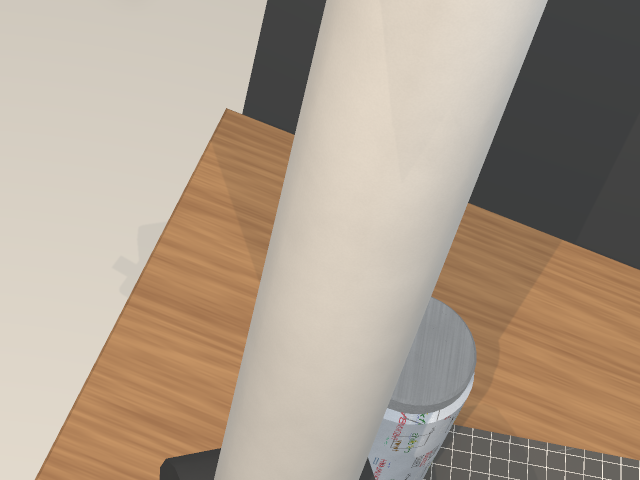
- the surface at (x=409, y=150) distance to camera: 50.4 centimeters.
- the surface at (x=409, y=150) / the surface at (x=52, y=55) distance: 166.2 centimeters.
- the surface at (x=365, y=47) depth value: 47.7 centimeters.
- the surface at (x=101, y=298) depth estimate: 189.9 centimeters.
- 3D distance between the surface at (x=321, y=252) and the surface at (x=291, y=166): 3.3 centimeters.
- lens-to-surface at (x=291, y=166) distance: 55.8 centimeters.
